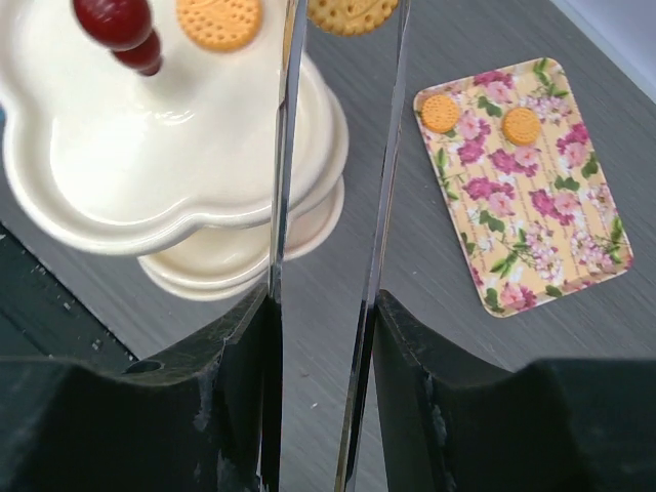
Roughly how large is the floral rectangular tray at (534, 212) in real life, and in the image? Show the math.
Actual size ≈ 29.6 cm
Edges: (483, 72), (563, 294)
Size in pixels = sqrt((563 - 483)^2 + (294 - 72)^2) = 236 px
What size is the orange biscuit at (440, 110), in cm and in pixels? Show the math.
Actual size ≈ 4.9 cm
Edges: (440, 94), (440, 132)
Size in pixels = 132 - 94 = 38 px
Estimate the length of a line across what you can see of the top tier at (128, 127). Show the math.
Actual size ≈ 14.1 cm
Edges: (6, 127), (274, 127)
Size in pixels = 274 - 6 = 268 px
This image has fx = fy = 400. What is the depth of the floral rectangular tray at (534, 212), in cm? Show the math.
Depth = focal length * actual size / size in pixels = 400 * 29.6 / 236 = 50.2 cm
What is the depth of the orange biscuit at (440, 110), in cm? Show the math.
Depth = focal length * actual size / size in pixels = 400 * 4.9 / 38 = 51.6 cm
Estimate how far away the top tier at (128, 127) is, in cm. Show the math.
Depth = focal length * actual size / size in pixels = 400 * 14.1 / 268 = 21.0 cm
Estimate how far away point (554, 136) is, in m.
0.519
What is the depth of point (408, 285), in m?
0.481
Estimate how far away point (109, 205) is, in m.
0.224
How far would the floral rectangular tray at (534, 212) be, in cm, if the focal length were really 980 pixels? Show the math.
Depth = focal length * actual size / size in pixels = 980 * 29.6 / 236 = 122.9 cm
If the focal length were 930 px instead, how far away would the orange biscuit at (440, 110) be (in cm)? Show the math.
Depth = focal length * actual size / size in pixels = 930 * 4.9 / 38 = 119.9 cm
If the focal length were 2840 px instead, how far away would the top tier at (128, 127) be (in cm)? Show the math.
Depth = focal length * actual size / size in pixels = 2840 * 14.1 / 268 = 149.4 cm
